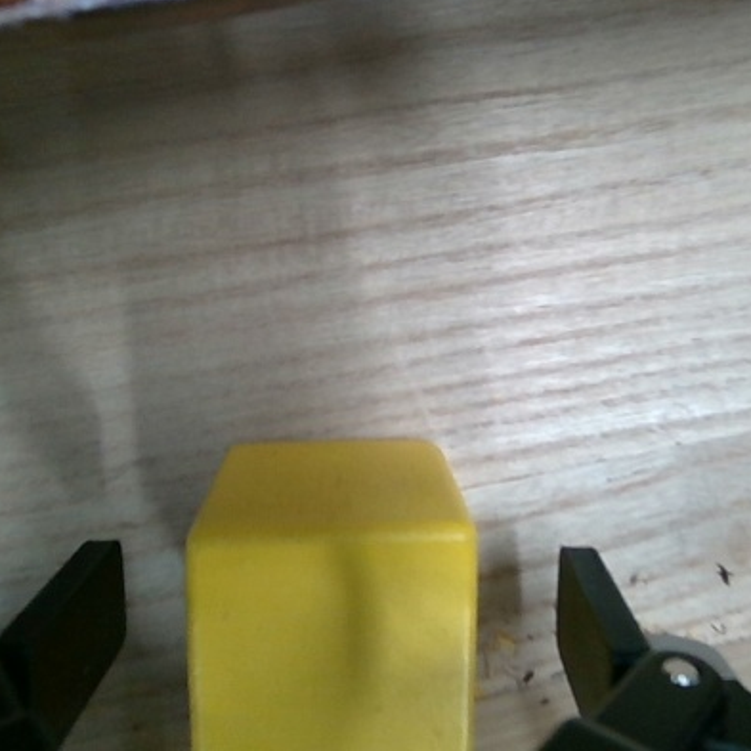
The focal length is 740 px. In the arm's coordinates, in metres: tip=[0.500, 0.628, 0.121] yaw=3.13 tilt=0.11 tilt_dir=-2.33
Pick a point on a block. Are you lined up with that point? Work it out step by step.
Block: at (329, 549)
Spot straight below the gripper: (347, 564)
Gap right in the picture ≈ -0.003 m
Gap up in the picture ≈ 0.018 m
Picture right, in the arm's axes = (cos(yaw), sin(yaw)) = (cos(3.13), sin(3.13)) = (-1.000, 0.012)
Picture up, in the arm's axes = (-sin(yaw), cos(yaw)) = (-0.012, -1.000)
Move = gap right * picture right + gap up * picture up = -0.003 * (-1.000, 0.012) + 0.018 * (-0.012, -1.000) = (0.003, -0.018) m
Target = tip + move = (0.500, 0.628) + (0.003, -0.018) = (0.503, 0.610) m
Distance to move = sqrt(0.003^2 + (-0.018)^2) = 0.018 m
Lined up (within 0.02 m)? 0.018 < 0.02, so yes
